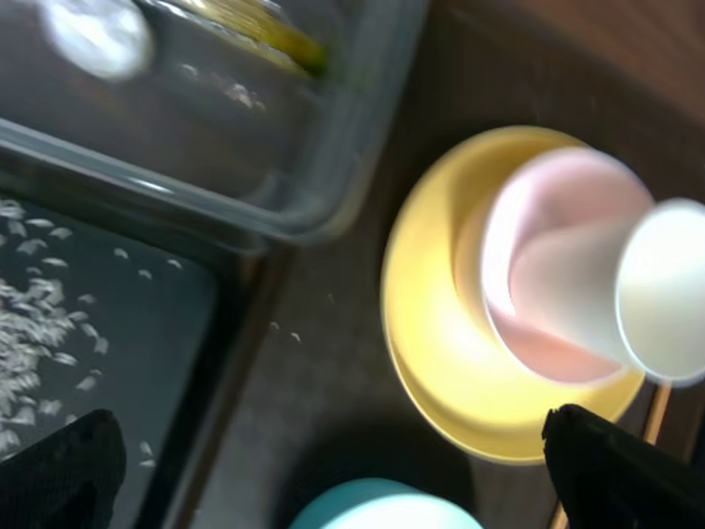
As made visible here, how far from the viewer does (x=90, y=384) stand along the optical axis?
0.218m

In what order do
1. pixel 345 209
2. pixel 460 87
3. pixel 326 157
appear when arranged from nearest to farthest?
pixel 345 209
pixel 326 157
pixel 460 87

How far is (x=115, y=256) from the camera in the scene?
0.729ft

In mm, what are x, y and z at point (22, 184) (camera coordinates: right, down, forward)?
(-150, -37, 209)

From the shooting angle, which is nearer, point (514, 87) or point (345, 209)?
point (345, 209)

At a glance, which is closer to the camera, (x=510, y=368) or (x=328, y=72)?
(x=328, y=72)

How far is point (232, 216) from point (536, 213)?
198 mm

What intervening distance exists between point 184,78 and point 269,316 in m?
0.123

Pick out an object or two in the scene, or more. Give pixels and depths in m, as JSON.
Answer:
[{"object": "small white cup", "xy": [680, 294], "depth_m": 0.233}, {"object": "yellow-green wrapper", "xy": [269, 36], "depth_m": 0.206}, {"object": "white bowl", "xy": [548, 279], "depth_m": 0.245}]

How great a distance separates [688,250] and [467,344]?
0.115 metres

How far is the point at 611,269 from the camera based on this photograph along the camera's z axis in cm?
20.5

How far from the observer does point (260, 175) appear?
0.243m

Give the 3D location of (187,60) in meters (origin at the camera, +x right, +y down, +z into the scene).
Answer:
(-0.078, -0.096, 0.220)

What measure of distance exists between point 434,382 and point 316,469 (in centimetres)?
8.0

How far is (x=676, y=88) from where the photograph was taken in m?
0.337

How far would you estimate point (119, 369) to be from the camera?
0.222 m

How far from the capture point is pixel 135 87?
225 millimetres

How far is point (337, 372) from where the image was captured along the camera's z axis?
0.256 m
